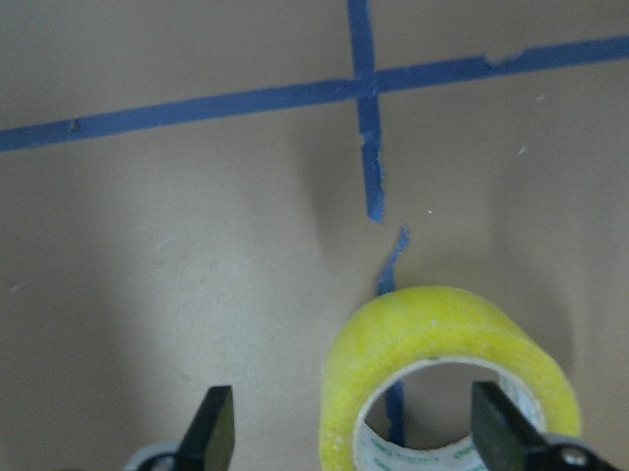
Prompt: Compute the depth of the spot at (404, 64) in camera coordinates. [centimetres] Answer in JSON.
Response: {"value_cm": 20.6}

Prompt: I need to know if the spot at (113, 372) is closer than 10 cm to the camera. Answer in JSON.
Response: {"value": false}

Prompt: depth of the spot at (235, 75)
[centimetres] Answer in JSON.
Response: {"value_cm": 20.9}

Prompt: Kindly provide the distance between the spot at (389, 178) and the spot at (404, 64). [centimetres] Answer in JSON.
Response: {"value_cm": 5.1}

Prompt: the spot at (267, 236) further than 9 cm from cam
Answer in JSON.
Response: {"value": true}

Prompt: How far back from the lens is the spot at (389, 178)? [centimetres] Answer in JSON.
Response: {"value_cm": 21.6}

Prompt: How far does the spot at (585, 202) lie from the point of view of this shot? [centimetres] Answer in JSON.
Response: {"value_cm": 21.6}

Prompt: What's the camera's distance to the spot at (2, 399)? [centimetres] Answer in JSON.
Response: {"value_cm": 24.7}

